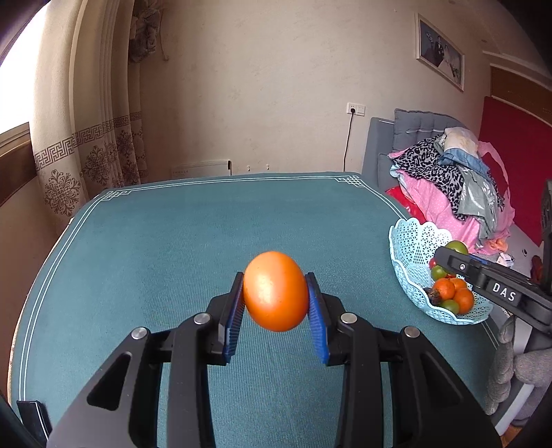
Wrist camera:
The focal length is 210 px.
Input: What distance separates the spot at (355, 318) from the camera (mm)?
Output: 78
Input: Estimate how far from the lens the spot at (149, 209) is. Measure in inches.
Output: 15.1
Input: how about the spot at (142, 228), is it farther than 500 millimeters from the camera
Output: no
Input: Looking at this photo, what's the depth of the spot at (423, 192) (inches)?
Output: 45.8
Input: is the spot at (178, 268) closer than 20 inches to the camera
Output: yes
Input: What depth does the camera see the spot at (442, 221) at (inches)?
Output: 38.6
